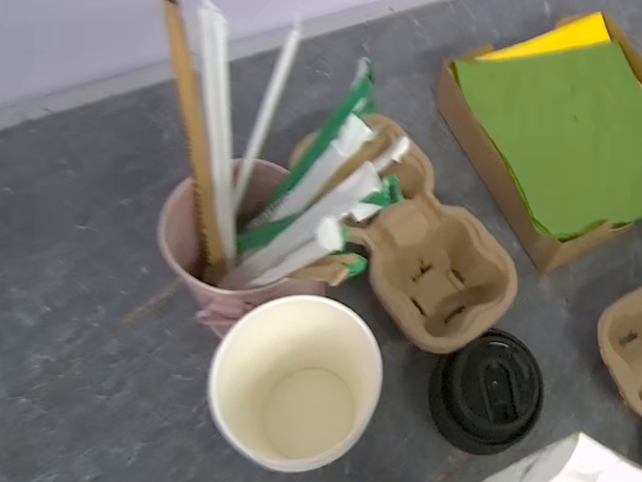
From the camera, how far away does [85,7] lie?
56.8 cm

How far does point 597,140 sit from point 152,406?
0.442 meters

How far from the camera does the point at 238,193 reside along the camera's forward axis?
43.2cm

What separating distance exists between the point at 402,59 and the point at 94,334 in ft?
1.219

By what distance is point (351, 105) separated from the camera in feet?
1.130

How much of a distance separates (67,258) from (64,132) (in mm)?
115

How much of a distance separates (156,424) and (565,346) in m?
0.329

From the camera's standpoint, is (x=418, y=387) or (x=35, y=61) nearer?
(x=418, y=387)

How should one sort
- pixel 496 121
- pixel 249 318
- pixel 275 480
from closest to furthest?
pixel 249 318, pixel 275 480, pixel 496 121

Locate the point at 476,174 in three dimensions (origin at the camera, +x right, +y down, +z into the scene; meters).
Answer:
(0.155, -0.063, 0.561)

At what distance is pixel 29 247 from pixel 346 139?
0.311m

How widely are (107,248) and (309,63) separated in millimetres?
247

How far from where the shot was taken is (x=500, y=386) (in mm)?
426

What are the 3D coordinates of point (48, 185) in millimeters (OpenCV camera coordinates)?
(-207, -41, 567)

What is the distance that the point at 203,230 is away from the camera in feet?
1.468

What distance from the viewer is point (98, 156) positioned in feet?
1.900

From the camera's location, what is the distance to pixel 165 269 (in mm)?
530

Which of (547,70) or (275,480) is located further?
(547,70)

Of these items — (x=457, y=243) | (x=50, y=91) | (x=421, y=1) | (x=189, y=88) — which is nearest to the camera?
(x=189, y=88)

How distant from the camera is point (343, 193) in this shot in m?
0.317

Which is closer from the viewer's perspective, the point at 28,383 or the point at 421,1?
the point at 28,383

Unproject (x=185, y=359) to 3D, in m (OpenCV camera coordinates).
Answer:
(-0.094, 0.085, 0.496)

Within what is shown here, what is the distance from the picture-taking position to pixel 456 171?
563 millimetres
